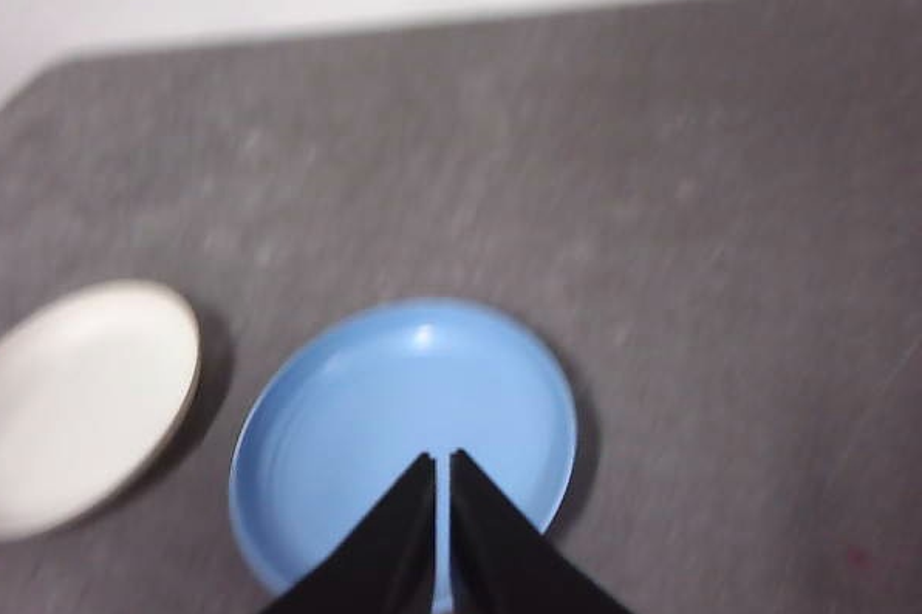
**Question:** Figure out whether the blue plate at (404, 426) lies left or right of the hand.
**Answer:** left

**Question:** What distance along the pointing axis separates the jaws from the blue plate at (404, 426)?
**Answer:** 263 mm

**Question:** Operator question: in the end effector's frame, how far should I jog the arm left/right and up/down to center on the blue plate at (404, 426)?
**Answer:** left 21 mm / down 148 mm

